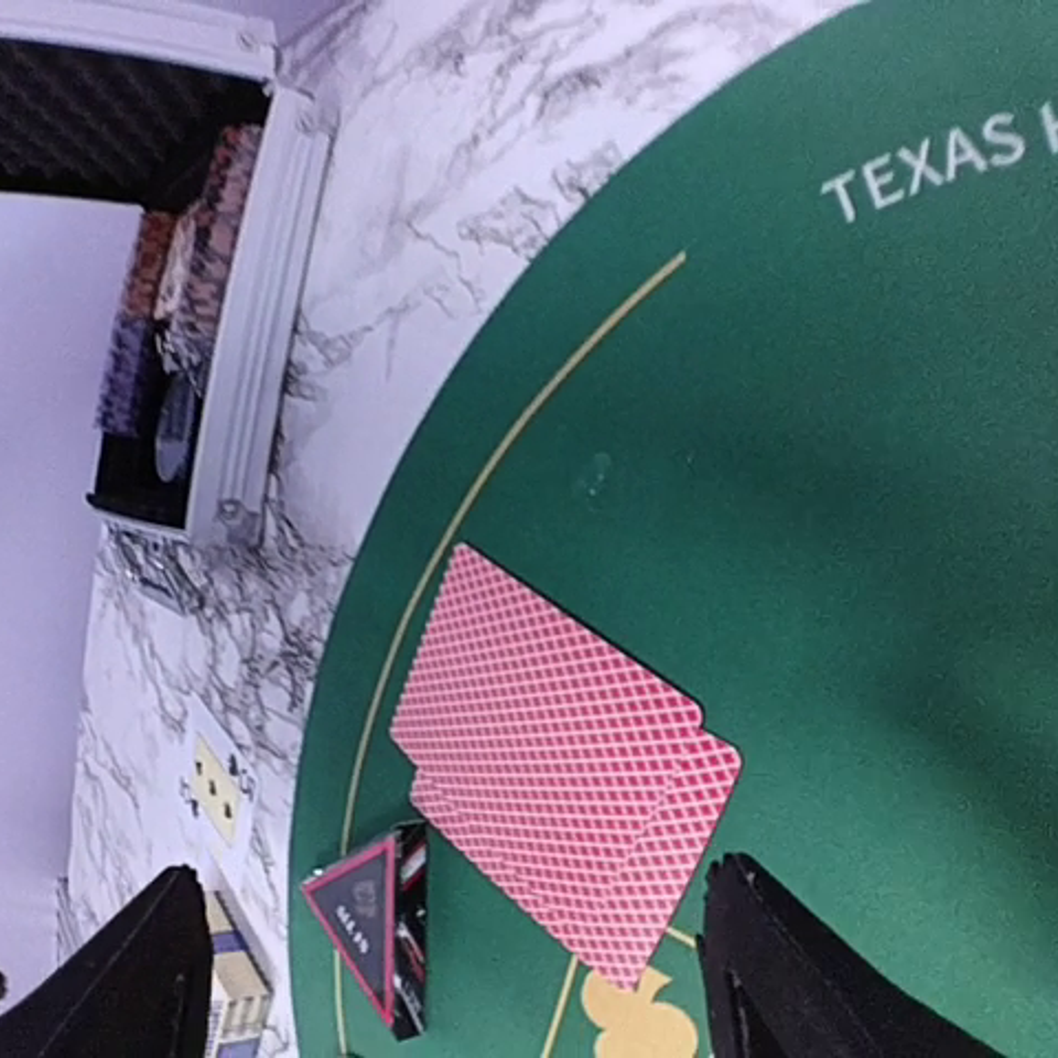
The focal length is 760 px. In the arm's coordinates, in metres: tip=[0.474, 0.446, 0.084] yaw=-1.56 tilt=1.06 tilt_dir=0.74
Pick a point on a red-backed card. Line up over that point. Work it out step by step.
Red-backed card: at (554, 743)
Spot straight below the gripper: (716, 839)
Offset right in the picture ≈ -0.043 m
Offset up in the picture ≈ 0.020 m
Picture right, in the arm's axes = (cos(yaw), sin(yaw)) = (cos(-1.56), sin(-1.56)) = (0.011, -1.000)
Picture up, in the arm's axes = (-sin(yaw), cos(yaw)) = (1.000, 0.011)
Move = offset right × picture right + offset up × picture up = -0.043 × (0.011, -1.000) + 0.020 × (1.000, 0.011) = (0.020, 0.043) m
New position = tip + move = (0.474, 0.446) + (0.020, 0.043) = (0.494, 0.489) m
Length of the move = √(0.020² + 0.043²) = 0.047 m
Already lined up (within 0.02 m)? 0.047 ≥ 0.02, so no
